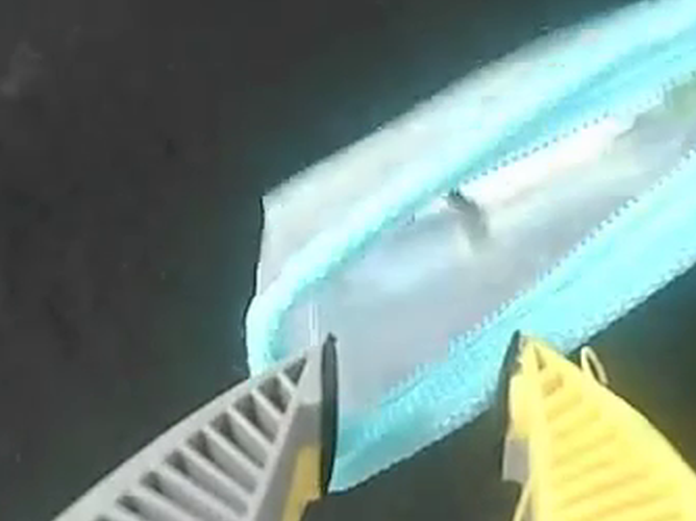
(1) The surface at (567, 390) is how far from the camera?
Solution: around 12.0 centimeters
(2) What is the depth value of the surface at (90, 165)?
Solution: around 36.0 centimeters
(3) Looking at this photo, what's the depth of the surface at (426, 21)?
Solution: around 33.7 centimeters
